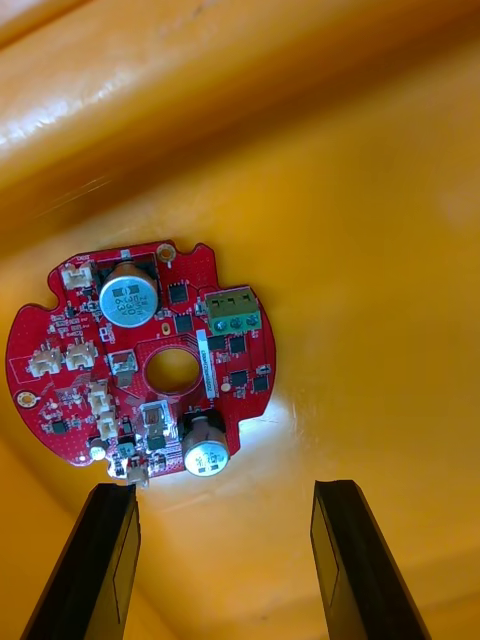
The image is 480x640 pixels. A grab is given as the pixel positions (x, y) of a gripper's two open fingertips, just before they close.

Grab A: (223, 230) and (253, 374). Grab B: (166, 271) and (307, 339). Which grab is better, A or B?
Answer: A

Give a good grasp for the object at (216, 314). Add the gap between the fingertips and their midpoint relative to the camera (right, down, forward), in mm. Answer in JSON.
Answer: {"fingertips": [[224, 262], [241, 351]], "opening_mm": 32, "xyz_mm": [1, 0, 128]}

